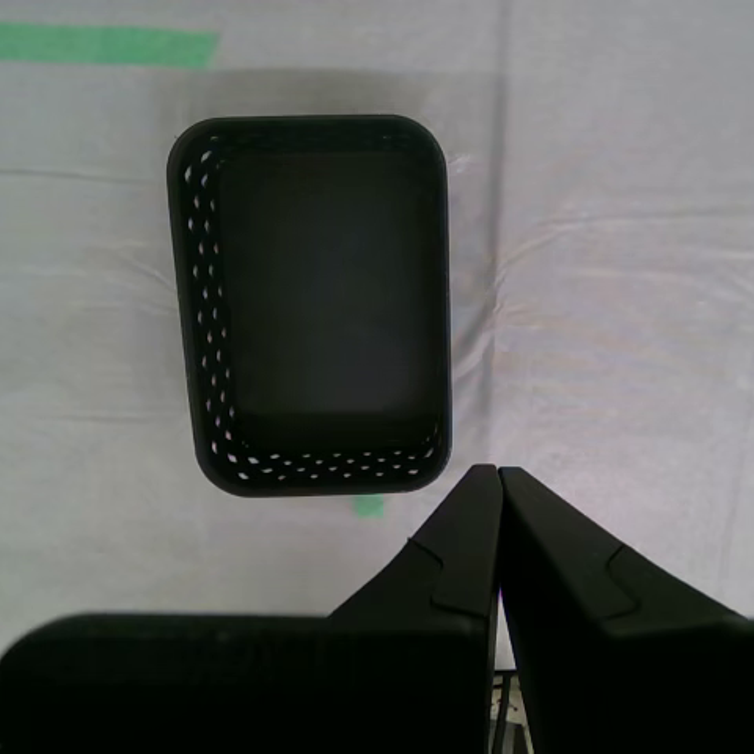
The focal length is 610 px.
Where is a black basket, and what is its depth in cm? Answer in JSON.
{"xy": [310, 220], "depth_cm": 35.5}
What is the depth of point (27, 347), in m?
0.368
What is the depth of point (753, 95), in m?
0.354
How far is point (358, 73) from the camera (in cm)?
34.1
